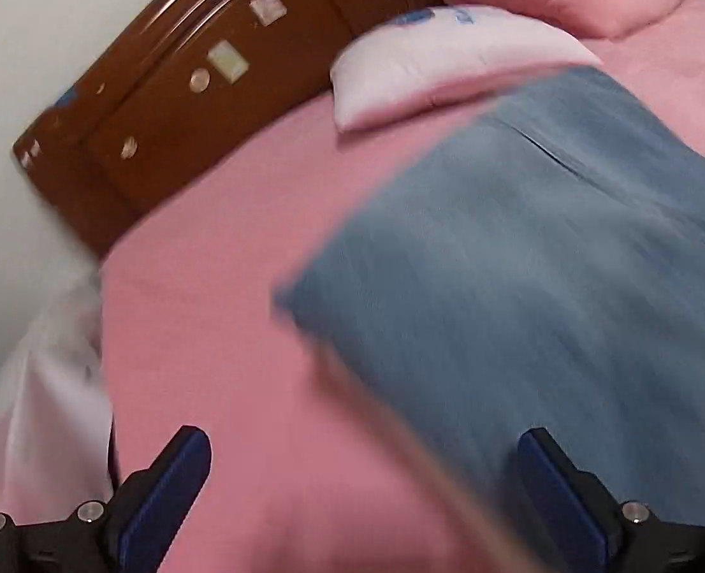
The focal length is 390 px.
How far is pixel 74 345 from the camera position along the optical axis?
0.500 m

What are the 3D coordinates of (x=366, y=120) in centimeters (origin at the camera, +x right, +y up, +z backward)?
(1.8, 23.7, -52.7)

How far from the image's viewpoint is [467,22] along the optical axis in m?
0.488

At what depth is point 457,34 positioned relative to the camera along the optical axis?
1.565 ft

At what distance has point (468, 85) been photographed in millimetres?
474

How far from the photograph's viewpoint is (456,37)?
0.474 metres

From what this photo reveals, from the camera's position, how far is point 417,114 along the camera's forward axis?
51.7 cm

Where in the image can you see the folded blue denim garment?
(596,294)

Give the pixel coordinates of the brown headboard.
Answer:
(222,78)

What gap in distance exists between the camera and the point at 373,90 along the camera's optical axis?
50.9 centimetres

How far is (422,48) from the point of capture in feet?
1.607

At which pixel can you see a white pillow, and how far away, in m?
(456, 59), 0.467 m

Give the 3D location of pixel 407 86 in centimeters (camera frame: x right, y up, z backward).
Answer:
(7.3, 27.8, -49.1)

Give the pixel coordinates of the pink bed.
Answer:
(222, 294)
